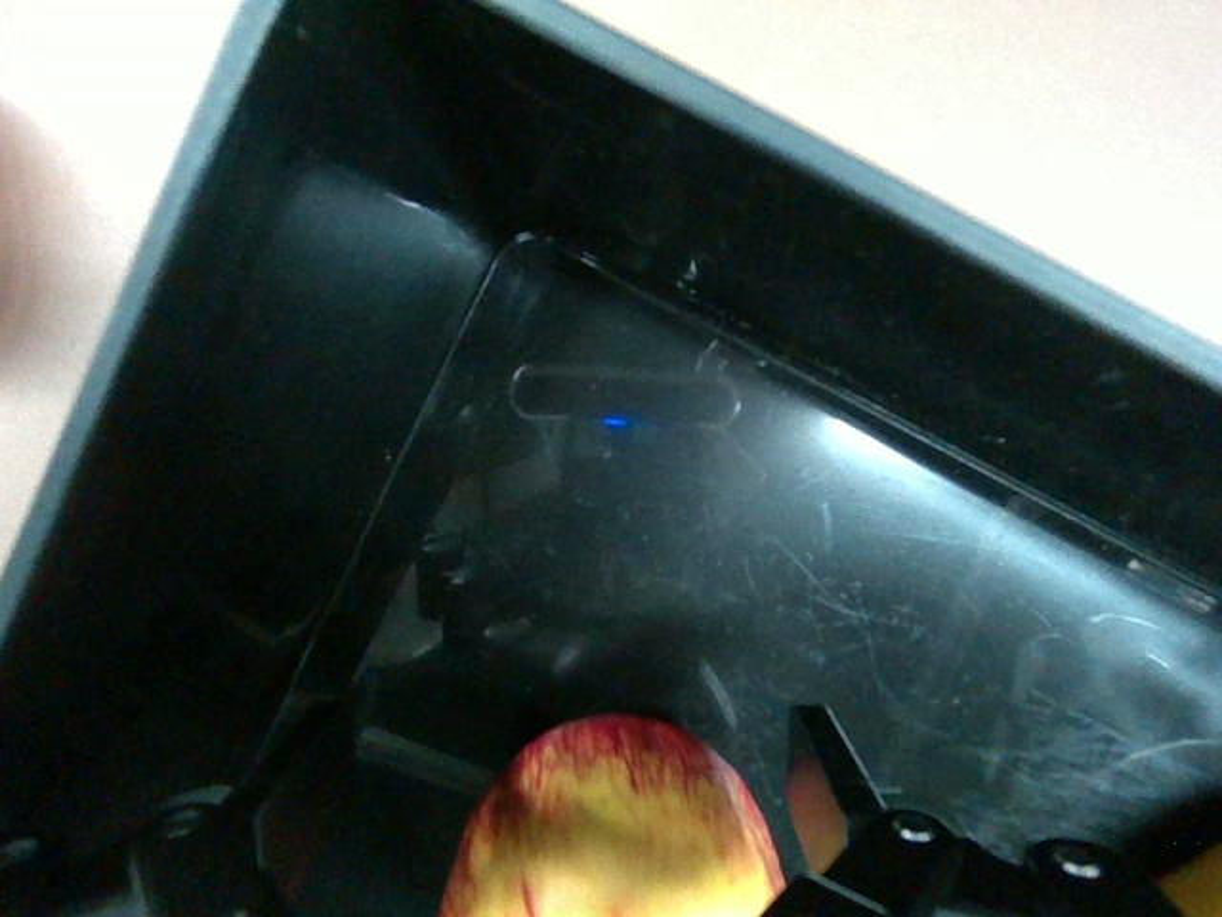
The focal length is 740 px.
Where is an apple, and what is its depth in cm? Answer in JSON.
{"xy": [617, 816], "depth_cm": 12.7}
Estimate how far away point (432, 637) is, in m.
0.179
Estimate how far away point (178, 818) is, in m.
0.105
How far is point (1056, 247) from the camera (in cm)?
16.6
